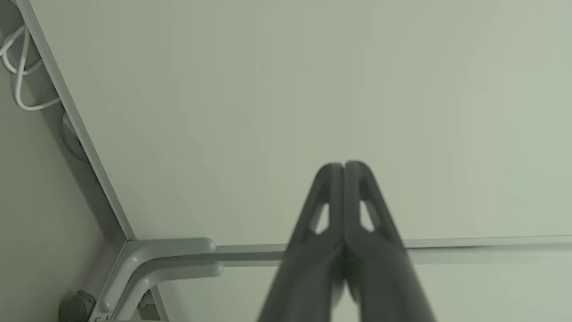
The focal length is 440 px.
Q1. Measure how far point (186, 189) and point (376, 29) are from each other. Answer in cm. Leave out the unit.
A1. 48.0

Q2. Quick one: depth of point (87, 17) in cm? Leave out the unit.
A2. 69.1

Q3. Not the pixel distance, the real one: how far is point (484, 42) from point (571, 213) in cm? Leave out the unit.
A3. 39.8

Q4. depth of point (463, 241)
Answer in cm. Leave out the unit.
A4. 81.5

Q5. what's the real distance point (144, 175) to point (87, 17)
Answer in cm. Leave out the unit.
A5. 30.6

Q6. Estimate depth: point (571, 213). Answer in cm. Leave out the unit.
A6. 75.3

